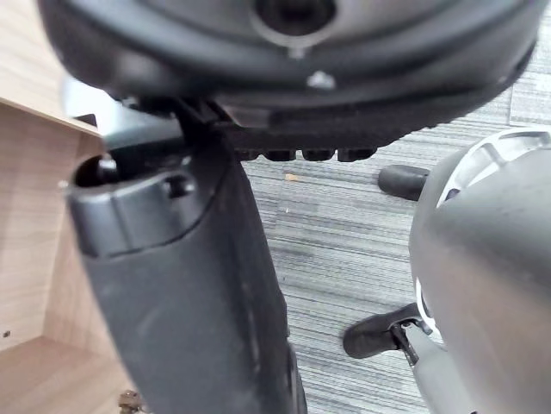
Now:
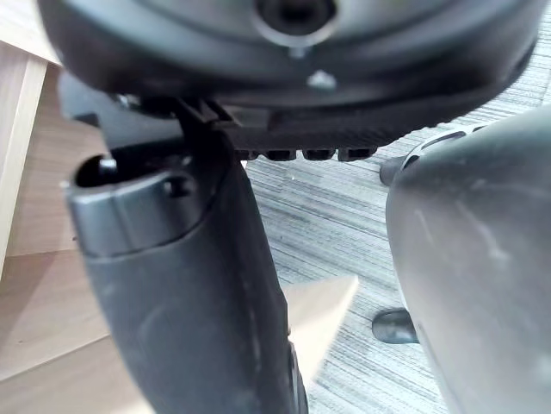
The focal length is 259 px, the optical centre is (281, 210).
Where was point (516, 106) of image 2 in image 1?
[490, 116]
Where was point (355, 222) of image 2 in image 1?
[362, 248]
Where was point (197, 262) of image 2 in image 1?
on the gripper
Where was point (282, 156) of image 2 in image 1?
on the gripper
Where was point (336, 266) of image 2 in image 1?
[351, 299]
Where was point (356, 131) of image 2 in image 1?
on the gripper
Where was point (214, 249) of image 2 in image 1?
on the gripper
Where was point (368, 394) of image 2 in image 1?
out of view
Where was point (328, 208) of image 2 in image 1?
[331, 237]
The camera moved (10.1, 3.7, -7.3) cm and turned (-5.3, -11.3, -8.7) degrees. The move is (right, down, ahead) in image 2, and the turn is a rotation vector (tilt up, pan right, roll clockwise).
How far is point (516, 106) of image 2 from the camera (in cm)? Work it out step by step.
In image 1: (490, 116)
Lens distortion: small
With the camera's turn undone = (490, 116) rotated by (5.3, 11.3, 8.7) degrees = (622, 109)
Disparity in x = 622 - 516 = 106 px
Pixels from centre = 622 - 281 = 341 px
Depth = (focal length * move right - pixels from centre * move ahead) / disparity = (259 * 10.1 - 341 * (-7.3)) / 106 = (2615.9 - (-2489.3)) / 106 = 5105.2 / 106 = 48.2 cm
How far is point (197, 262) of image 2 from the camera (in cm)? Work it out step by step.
In image 1: it moves with the camera, so can't triangulate
Depth by eye ~ 5.2 cm
